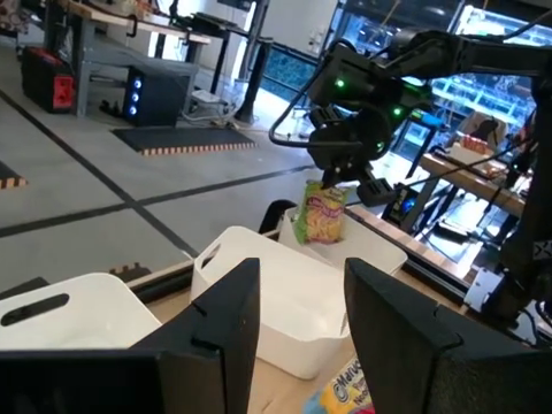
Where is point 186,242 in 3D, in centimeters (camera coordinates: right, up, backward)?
(-48.5, -19.1, -200.9)

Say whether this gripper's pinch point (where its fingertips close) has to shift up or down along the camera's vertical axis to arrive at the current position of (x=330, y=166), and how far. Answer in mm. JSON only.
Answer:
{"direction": "up", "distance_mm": 76}

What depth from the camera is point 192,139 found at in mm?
3408

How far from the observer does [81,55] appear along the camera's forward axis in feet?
8.884

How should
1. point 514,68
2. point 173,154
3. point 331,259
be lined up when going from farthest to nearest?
point 173,154, point 331,259, point 514,68

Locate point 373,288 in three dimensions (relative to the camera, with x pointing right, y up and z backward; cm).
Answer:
(2.2, -1.8, -8.5)

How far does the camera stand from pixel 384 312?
3.06 inches

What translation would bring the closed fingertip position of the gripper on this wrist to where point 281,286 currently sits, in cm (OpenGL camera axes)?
(-0.1, -9.5, -42.6)

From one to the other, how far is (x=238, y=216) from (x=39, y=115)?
1.772 meters

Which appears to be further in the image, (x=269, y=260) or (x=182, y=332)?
(x=269, y=260)

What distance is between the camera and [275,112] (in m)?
5.171

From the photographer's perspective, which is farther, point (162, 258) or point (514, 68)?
point (162, 258)

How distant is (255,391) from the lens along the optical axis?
40.1 centimetres

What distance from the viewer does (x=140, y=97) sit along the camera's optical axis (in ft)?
10.103

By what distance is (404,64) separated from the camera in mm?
440

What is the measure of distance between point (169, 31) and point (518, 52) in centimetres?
300.5

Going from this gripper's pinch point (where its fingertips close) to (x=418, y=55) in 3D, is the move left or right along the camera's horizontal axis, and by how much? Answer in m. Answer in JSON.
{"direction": "right", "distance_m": 0.158}

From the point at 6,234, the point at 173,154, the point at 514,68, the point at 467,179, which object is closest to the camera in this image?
the point at 514,68

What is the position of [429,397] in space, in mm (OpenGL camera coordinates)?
(25, -32, -61)

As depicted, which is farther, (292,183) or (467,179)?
(292,183)

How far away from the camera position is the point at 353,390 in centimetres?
40.7

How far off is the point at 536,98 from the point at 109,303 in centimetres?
60.8

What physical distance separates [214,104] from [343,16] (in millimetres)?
1825

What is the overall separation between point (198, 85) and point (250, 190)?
2.330 meters

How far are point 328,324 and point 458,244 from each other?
117.74 inches

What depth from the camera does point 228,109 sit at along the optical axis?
4322mm

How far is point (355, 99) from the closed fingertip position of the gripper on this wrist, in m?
0.402
